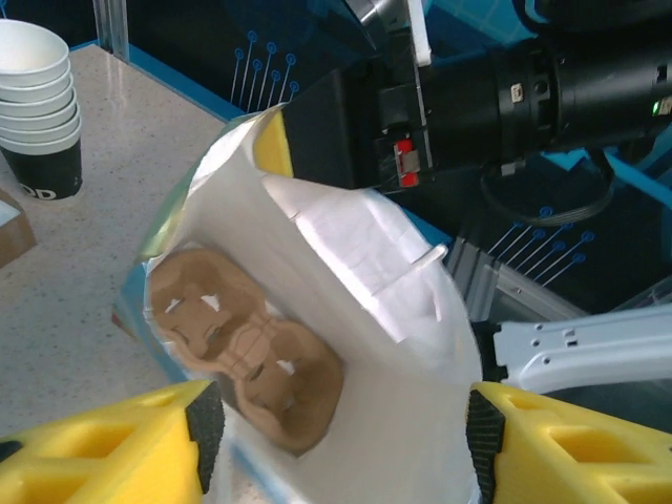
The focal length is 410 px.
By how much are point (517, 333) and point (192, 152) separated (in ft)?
1.711

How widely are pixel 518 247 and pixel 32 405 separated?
2.223 feet

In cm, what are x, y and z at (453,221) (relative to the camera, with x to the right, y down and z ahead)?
(20.1, -5.2, 70.2)

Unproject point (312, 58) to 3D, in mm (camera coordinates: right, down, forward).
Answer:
(-37, -300, 631)

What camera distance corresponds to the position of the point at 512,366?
368 mm

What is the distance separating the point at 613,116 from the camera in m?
0.174

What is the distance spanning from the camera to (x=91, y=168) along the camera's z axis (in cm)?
55.7

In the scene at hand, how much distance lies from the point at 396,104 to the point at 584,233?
0.568 m

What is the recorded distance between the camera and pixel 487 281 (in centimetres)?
67.1

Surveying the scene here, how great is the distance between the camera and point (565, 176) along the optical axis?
1.868 ft

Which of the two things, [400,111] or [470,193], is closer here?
[400,111]

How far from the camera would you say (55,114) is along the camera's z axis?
1.345ft

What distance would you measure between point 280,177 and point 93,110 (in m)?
0.544

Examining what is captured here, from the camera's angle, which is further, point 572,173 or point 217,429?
point 572,173

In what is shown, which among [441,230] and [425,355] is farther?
[441,230]

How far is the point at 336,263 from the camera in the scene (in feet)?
0.778

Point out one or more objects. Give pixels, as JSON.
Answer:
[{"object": "carrier", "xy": [248, 341]}]

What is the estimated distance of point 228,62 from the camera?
2.304ft
